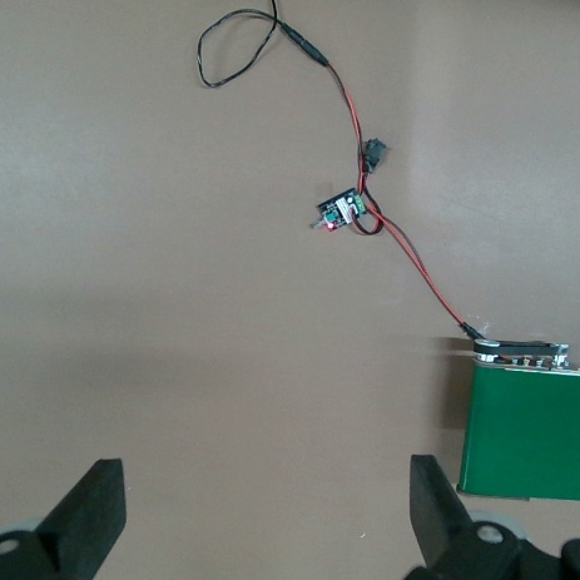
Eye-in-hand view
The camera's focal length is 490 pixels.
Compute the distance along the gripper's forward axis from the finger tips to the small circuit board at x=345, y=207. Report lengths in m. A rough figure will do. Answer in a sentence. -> Projected onto the approach axis, the distance from the fingertips to the small circuit board at x=345, y=207 comes to 0.42 m.
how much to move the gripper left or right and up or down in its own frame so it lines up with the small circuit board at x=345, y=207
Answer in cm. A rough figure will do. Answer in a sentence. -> In the end effector's frame, pointing the fingers straight at the small circuit board at x=345, y=207 calls for a shift of 6 cm right and 12 cm up.
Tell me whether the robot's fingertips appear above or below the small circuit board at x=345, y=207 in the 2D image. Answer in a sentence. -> In the 2D image, the robot's fingertips are below the small circuit board at x=345, y=207.
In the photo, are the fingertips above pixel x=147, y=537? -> Yes.
